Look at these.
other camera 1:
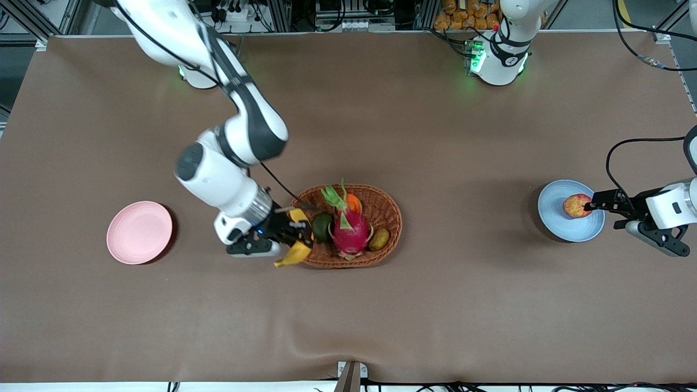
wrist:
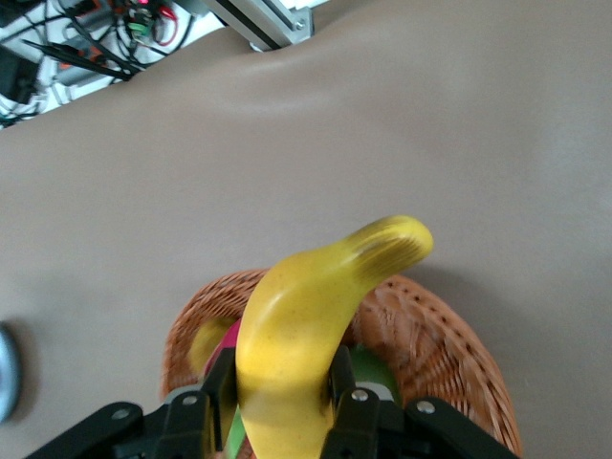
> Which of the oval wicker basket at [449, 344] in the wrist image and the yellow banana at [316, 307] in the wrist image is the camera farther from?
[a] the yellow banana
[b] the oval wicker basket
[b] the oval wicker basket
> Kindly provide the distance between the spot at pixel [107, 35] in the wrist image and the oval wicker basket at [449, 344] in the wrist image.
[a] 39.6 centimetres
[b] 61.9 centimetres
[b] 61.9 centimetres
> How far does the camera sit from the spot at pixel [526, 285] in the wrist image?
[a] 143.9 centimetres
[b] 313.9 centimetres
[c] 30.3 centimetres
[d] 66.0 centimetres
[c] 30.3 centimetres
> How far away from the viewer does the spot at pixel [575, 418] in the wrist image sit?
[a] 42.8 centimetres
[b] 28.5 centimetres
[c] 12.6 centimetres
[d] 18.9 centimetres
[b] 28.5 centimetres
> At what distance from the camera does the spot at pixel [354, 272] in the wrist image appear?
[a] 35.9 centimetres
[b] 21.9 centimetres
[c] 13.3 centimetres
[c] 13.3 centimetres
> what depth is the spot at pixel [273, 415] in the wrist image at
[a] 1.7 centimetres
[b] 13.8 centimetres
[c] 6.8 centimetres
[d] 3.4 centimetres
[b] 13.8 centimetres
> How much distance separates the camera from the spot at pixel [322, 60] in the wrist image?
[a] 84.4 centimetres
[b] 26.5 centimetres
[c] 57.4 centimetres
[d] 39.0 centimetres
[d] 39.0 centimetres
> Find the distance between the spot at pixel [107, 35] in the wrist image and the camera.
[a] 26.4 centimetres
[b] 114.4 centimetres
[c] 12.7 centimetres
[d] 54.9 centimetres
[d] 54.9 centimetres
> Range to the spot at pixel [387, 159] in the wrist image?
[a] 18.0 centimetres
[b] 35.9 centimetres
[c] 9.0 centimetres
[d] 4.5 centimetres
[b] 35.9 centimetres
